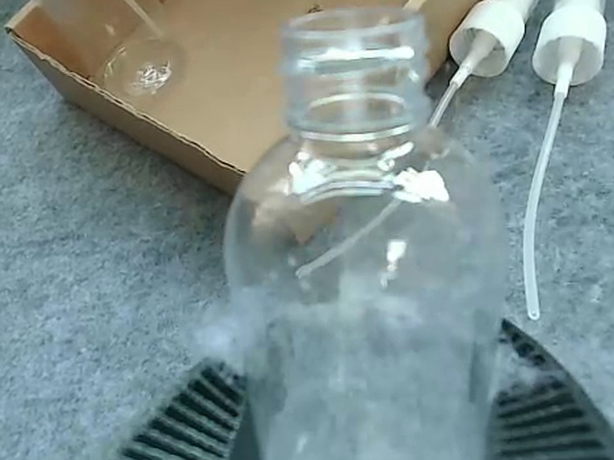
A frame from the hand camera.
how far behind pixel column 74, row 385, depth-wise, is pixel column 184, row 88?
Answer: Pixel column 184, row 88 is farther by 2.2 inches.
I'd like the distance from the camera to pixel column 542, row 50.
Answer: Approximately 8.2 inches.
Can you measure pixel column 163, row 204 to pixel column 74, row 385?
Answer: I'd say 2.9 inches.
